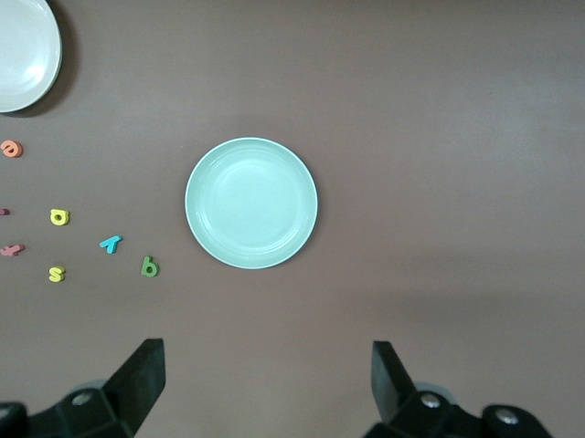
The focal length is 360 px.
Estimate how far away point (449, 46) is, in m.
0.511
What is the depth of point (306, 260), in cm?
56.5
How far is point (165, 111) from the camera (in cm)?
53.8
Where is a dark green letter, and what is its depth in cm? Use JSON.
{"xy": [149, 265], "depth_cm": 57.2}
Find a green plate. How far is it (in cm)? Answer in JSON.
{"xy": [251, 203], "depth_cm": 54.9}
